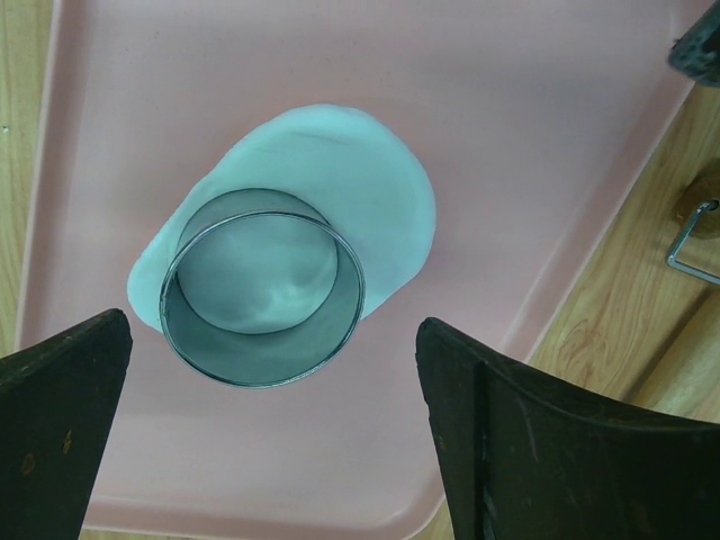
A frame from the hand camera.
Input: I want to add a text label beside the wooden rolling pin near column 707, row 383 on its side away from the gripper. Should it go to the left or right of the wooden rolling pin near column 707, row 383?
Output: Right
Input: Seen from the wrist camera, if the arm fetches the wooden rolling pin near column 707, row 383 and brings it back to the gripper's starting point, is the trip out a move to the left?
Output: No
